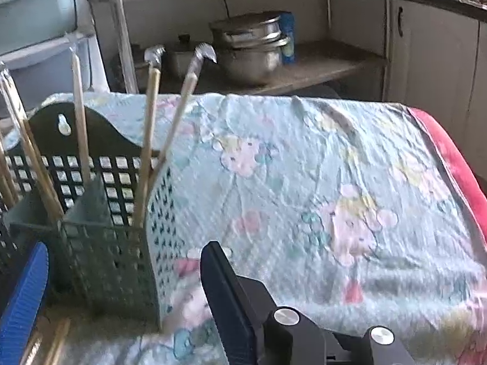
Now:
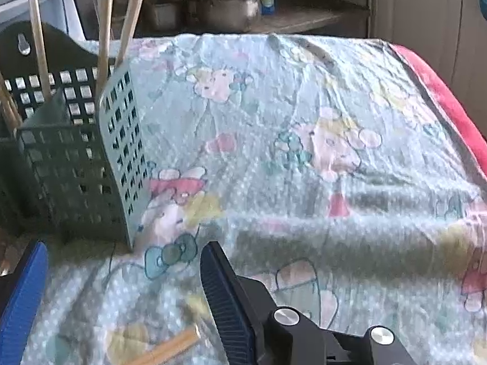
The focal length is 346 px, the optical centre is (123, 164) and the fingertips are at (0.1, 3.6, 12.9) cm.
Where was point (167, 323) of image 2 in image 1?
out of view
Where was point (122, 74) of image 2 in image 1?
[165, 173]
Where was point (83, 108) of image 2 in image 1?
[121, 193]
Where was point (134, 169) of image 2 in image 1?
[169, 256]
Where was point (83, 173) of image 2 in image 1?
[119, 252]
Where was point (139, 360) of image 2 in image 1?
out of view
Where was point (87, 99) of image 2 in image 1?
[126, 185]
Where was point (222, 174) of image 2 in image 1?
[247, 256]
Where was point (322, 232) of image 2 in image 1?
[337, 321]
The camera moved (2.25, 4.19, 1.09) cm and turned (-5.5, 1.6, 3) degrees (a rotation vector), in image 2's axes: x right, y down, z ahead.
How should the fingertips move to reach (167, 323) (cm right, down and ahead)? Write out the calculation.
In image 1: out of view, so can't triangulate
Depth by eye ≈ 19.8 cm
Right of the camera ≈ 2.7 cm
Down from the camera ≈ 9.9 cm
From the fingertips = (right, down, depth) − fingertips = (2.7, 9.9, 19.8) − (0.1, 3.6, 12.9) = (2.6, 6.3, 6.9) cm
Would closing now pinch that exact spot? no
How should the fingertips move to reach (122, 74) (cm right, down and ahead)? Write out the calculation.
In image 1: (165, 173)
Lens distortion: small
With the camera's turn undone = (165, 173) rotated by (5.5, -1.6, -3) degrees = (155, 138)
Disparity in y = 138 − 74 = 64 px
Pixels from centre = 138 − 164 = -26 px
Depth = (focal length × move down − pixels from centre × move ahead) / disparity = (346 × 4.19 − (-26) × 1.09) / 64 = (1449.74 − (-28.34)) / 64 = 1478.08 / 64 = 23.1 cm
Right of the camera = (x − centre x) × depth / focal length = (122 − 123) × 23.1 / 346 = -0.1 cm
Down from the camera = (y − centre y) × depth / focal length = (74 − 164) × 23.1 / 346 = -6.0 cm
From the fingertips = (right, down, depth) − fingertips = (-0.1, -6.0, 23.1) − (0.1, 3.6, 12.9) = (-0.2, -9.6, 10.2) cm
Would closing now pinch that exact spot? no
